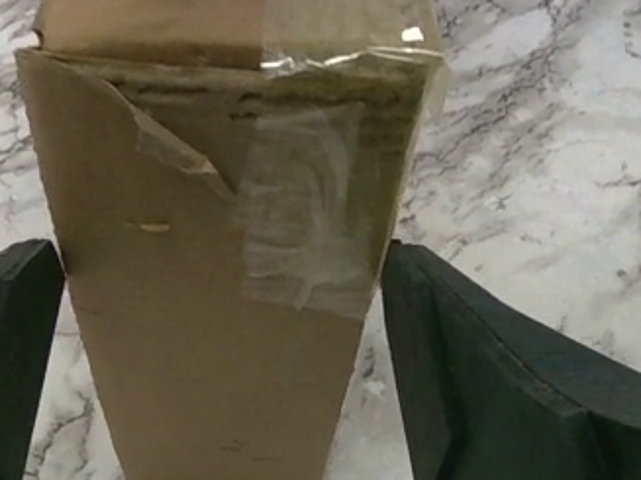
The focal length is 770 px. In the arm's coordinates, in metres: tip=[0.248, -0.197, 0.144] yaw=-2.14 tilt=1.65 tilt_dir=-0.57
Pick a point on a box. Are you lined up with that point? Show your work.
Box: pixel (228, 126)
Going straight down, the gripper lands at: (218, 263)
Offset right in the picture ≈ 0.003 m
Offset up in the picture ≈ -0.007 m (measured parallel to the ground, though from here the point appears above the landing spot)
Picture right, in the arm's axes = (cos(yaw), sin(yaw)) = (cos(-2.14), sin(-2.14)) = (-0.539, -0.842)
Picture up, in the arm's axes = (-sin(yaw), cos(yaw)) = (0.842, -0.539)
Move = offset right × picture right + offset up × picture up = 0.003 × (-0.539, -0.842) + (-0.007) × (0.842, -0.539) = (-0.008, 0.001) m
Goal = tip + move = (0.248, -0.197) + (-0.008, 0.001) = (0.240, -0.196) m
Length of the move = √((-0.008)² + 0.001²) = 0.008 m
Lined up (within 0.02 m)? 0.008 < 0.02, so yes
